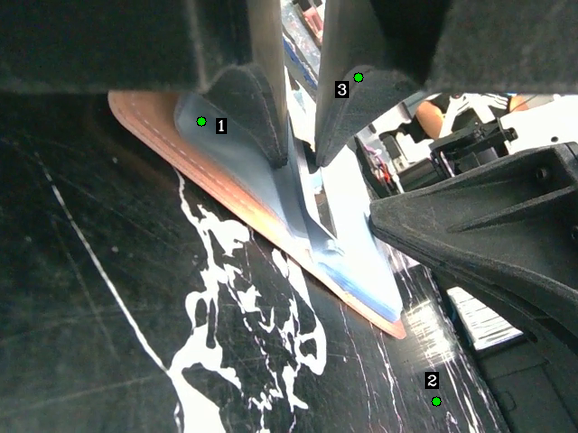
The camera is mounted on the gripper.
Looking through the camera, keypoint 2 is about 19.0 cm away.
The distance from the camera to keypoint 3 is 6.4 cm.
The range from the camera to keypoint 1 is 9.9 cm.
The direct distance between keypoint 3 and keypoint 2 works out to 18.0 cm.
